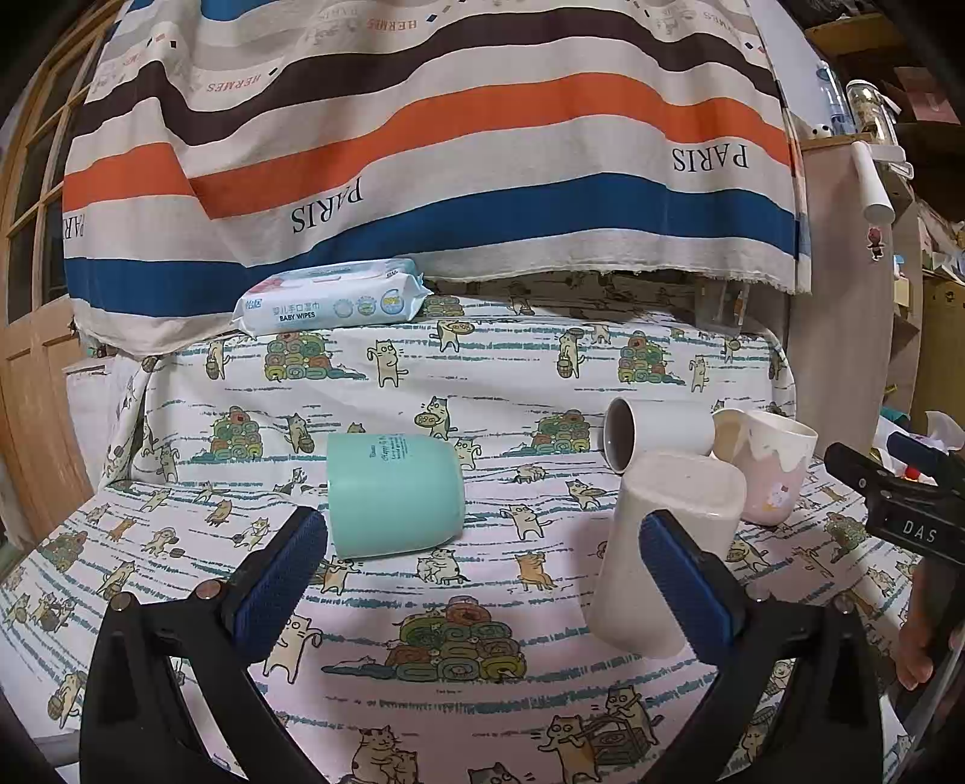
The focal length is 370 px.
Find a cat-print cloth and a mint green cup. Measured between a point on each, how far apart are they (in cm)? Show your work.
Cat-print cloth: pixel (453, 663), depth ~ 16.5 cm
Mint green cup: pixel (397, 494), depth ~ 22.1 cm
Gap across the image ~ 9.2 cm
Depth gap = 22.1 - 16.5 = 5.6 cm
Distance = sqrt(gap across the image**2 + depth gap**2) = sqrt(9.2**2 + 5.6**2) = 10.8 cm
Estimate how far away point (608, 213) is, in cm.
34.0
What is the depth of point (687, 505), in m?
0.139
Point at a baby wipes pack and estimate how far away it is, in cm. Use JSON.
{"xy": [356, 292], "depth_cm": 34.5}
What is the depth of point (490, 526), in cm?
29.1
